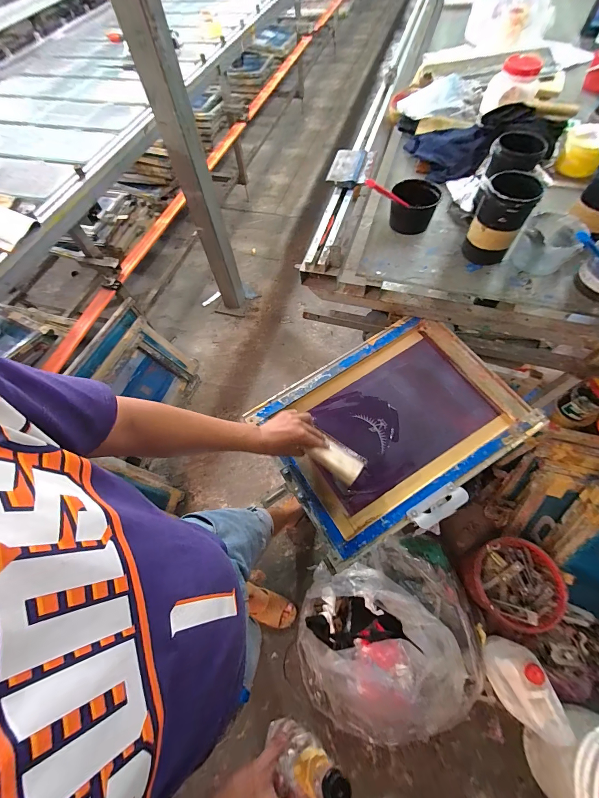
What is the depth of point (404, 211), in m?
0.77
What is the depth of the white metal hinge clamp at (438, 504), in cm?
62.8
